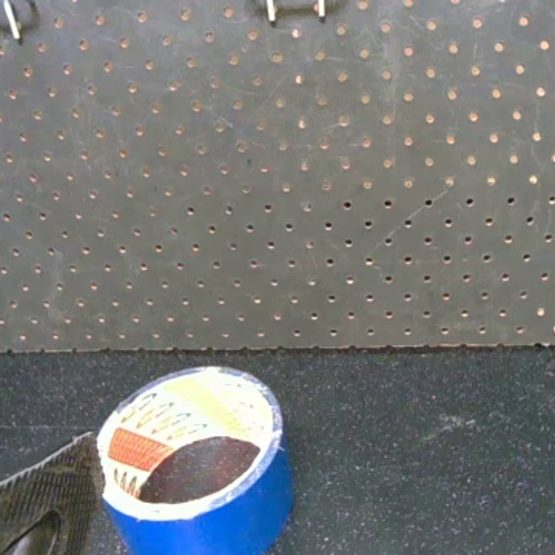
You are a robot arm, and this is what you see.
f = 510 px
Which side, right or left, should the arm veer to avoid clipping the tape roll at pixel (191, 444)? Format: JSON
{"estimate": "right"}
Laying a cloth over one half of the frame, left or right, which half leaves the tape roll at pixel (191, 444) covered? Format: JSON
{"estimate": "left"}
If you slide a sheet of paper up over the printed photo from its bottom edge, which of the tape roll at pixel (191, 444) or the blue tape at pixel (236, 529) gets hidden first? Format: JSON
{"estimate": "the blue tape"}
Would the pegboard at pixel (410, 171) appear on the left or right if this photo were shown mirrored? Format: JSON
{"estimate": "left"}
